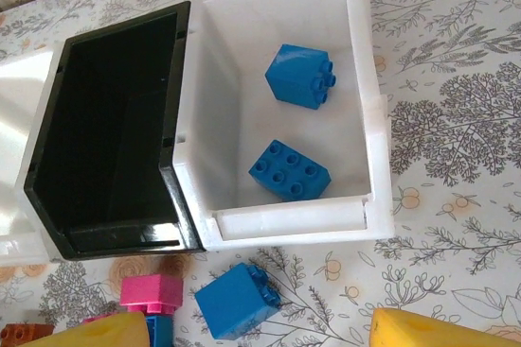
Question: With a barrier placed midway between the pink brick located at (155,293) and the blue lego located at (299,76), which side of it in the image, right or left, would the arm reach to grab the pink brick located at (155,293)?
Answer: left

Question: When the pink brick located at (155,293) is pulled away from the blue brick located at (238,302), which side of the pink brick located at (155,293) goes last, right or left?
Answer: right

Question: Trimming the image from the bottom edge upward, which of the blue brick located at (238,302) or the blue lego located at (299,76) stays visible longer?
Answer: the blue lego

